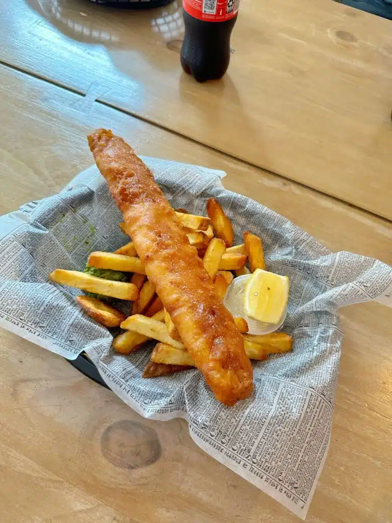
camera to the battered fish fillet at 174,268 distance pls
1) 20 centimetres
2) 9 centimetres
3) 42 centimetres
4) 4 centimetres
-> 3
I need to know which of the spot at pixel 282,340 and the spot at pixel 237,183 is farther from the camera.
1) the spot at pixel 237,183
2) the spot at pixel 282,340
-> 1
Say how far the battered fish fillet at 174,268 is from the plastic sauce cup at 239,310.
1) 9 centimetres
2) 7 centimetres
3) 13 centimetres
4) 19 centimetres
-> 1
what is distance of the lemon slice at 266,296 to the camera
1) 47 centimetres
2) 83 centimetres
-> 1
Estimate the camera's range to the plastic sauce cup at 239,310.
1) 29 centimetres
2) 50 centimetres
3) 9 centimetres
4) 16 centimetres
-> 2
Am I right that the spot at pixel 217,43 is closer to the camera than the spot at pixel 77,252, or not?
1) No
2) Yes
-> 1
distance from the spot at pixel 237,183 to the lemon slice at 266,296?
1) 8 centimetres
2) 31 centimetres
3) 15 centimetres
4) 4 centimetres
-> 3
